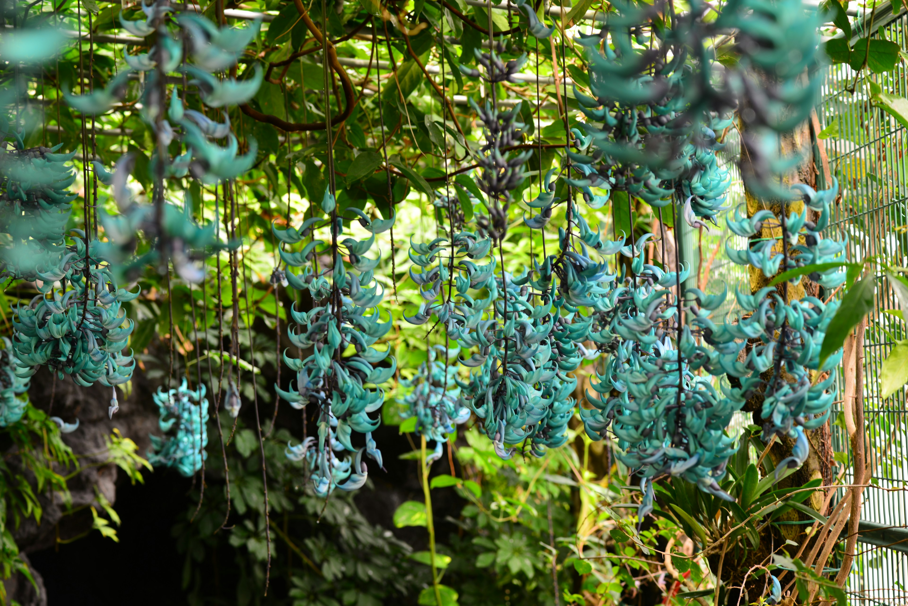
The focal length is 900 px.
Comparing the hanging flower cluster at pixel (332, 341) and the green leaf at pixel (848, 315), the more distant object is the hanging flower cluster.
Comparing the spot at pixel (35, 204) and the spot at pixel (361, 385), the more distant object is the spot at pixel (35, 204).
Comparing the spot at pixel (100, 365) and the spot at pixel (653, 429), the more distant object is the spot at pixel (100, 365).
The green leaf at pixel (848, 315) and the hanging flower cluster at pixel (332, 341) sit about 2.6 feet from each other.
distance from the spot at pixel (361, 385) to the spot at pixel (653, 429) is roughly 1.6 feet
